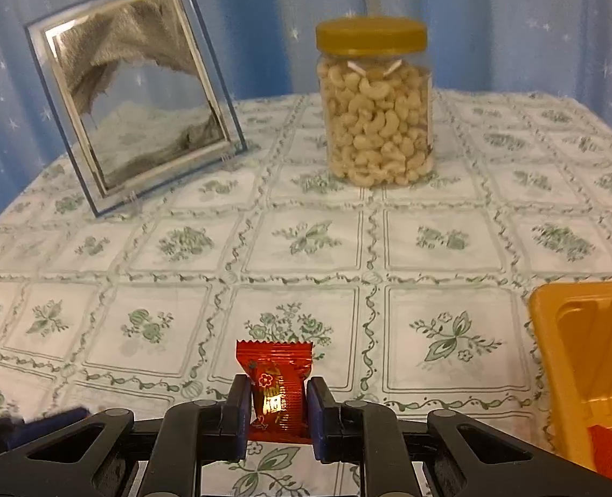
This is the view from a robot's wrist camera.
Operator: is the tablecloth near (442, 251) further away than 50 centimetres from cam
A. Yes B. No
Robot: B.
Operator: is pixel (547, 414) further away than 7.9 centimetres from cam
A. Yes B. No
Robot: A.
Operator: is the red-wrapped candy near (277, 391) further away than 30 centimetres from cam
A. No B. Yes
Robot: A.
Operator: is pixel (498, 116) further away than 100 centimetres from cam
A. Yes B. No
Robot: B.
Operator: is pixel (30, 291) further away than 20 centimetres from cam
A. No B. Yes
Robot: B.
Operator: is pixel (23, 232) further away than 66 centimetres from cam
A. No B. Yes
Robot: A.
